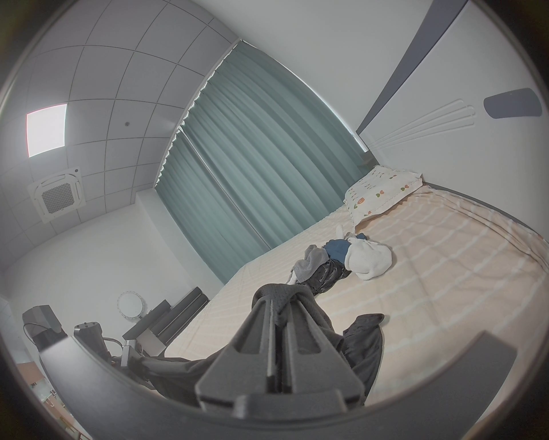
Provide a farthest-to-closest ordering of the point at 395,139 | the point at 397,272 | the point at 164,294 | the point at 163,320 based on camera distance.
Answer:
the point at 164,294, the point at 163,320, the point at 395,139, the point at 397,272

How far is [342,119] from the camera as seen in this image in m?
1.197

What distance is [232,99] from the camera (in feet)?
5.220

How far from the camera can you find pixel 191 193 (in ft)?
7.941

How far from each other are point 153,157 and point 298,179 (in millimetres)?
2661

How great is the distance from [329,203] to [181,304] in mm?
2956

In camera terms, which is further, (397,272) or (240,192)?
(240,192)

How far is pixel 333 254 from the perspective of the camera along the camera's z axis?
21.27 inches

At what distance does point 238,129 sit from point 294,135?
74.0cm

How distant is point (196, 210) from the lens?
8.241 feet

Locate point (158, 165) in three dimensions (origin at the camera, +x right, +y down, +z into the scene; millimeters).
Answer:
(-2331, -1110, 2427)

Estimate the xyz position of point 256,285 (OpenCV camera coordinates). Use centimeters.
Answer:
(-12.7, 47.8, 103.6)

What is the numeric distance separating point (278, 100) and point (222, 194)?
1.492 metres

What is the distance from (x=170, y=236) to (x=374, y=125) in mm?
3484

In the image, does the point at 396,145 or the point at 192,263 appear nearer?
the point at 396,145

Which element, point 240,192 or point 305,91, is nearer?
point 305,91

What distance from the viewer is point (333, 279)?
0.518 m

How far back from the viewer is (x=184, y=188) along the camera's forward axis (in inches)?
96.34

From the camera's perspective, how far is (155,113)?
1496mm

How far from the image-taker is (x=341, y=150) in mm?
1431

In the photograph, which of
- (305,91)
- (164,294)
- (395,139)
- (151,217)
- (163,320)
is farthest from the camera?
(151,217)

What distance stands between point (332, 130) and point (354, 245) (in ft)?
4.747

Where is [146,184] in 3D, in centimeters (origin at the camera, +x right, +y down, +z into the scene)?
(-277.4, -76.6, 256.2)
